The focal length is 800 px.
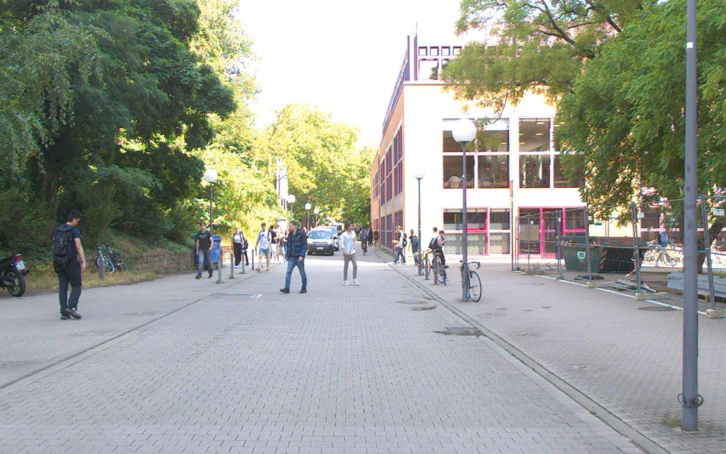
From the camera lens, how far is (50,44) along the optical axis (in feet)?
55.3

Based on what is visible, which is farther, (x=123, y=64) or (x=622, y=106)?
(x=123, y=64)

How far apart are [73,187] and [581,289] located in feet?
55.5

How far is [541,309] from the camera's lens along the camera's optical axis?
50.5ft

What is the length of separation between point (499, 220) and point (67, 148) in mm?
29041

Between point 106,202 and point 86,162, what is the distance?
2.62m

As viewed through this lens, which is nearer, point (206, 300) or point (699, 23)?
point (699, 23)

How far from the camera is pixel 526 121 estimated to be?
45.7 m

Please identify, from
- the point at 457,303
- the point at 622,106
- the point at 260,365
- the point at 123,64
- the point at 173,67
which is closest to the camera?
the point at 260,365

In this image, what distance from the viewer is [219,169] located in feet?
135

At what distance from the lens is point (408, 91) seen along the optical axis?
42971 mm

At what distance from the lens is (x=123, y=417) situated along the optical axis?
665 cm

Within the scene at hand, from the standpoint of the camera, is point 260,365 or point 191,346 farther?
point 191,346

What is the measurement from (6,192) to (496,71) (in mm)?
15929

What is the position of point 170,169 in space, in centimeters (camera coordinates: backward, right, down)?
(-3023, -730, -209)

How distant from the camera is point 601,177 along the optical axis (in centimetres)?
2040

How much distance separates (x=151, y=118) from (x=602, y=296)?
1778 cm

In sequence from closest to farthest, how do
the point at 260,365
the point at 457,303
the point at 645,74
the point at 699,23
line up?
the point at 699,23
the point at 260,365
the point at 645,74
the point at 457,303

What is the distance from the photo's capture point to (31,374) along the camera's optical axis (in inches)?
334

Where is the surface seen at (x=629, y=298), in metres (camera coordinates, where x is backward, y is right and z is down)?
(-16.71, 5.61, 1.44)

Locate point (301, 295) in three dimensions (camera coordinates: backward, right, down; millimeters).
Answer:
(-20217, -1557, 1651)

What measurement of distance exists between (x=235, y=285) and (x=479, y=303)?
915 centimetres

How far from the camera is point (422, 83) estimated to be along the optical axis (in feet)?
141
